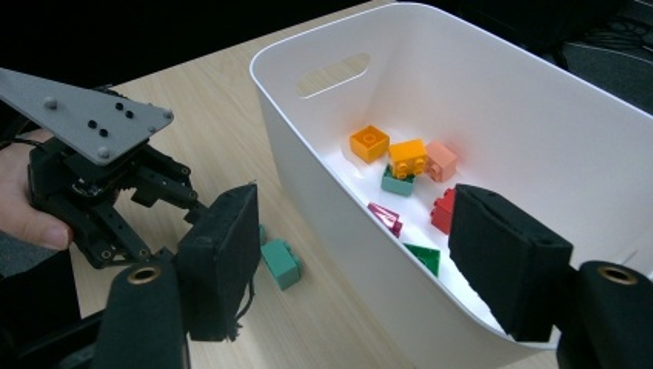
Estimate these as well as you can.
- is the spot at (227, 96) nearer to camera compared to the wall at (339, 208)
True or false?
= False.
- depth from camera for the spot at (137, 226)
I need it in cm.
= 33.5
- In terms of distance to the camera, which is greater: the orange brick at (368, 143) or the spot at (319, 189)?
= orange brick at (368, 143)
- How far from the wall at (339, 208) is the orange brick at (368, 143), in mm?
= 179
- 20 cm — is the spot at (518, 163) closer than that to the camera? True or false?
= False.
